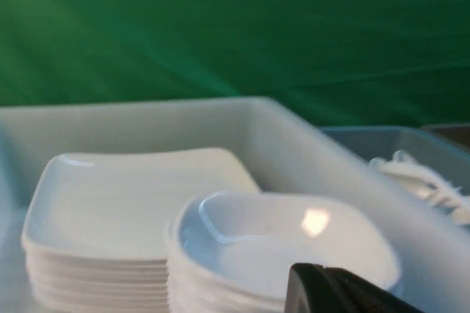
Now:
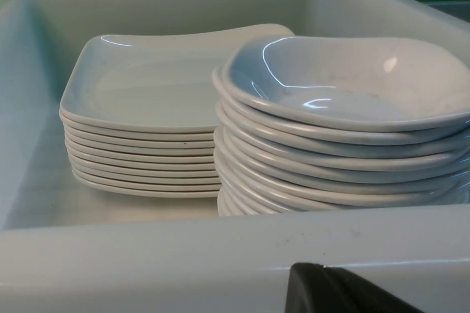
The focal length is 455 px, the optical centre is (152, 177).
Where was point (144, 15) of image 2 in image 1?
[104, 132]
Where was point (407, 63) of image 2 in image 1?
[325, 222]
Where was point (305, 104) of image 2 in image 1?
[244, 256]
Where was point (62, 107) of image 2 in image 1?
[25, 235]
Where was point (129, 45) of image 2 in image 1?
[90, 162]
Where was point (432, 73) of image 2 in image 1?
[345, 234]
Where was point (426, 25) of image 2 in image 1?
[344, 173]
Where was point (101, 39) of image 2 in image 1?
[63, 157]
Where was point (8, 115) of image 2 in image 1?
out of view
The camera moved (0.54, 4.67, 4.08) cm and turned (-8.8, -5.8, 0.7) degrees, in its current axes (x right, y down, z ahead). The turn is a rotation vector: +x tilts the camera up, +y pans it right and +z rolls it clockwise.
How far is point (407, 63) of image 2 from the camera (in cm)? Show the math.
In image 1: (325, 222)
Lens distortion: small
With the camera's turn undone = (325, 222) rotated by (8.8, 5.8, -0.7) degrees = (380, 150)
Shift in y = 150 - 63 = 87 px
Pixels from centre = 150 - 177 = -27 px
Depth = (focal length * move down - pixels from centre * move ahead) / shift = (455 * 4.67 - (-27) * 4.08) / 87 = (2124.85 - (-110.16)) / 87 = 2235.01 / 87 = 25.7 cm
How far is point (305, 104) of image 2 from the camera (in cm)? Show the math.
In image 1: (244, 256)
Lens distortion: small
With the camera's turn undone = (244, 256) rotated by (8.8, 5.8, -0.7) degrees = (292, 185)
Shift in y = 185 - 104 = 81 px
Pixels from centre = 185 - 177 = 8 px
Depth = (focal length * move down - pixels from centre * move ahead) / shift = (455 * 4.67 - 8 * 4.08) / 81 = (2124.85 - 32.64) / 81 = 2092.21 / 81 = 25.8 cm
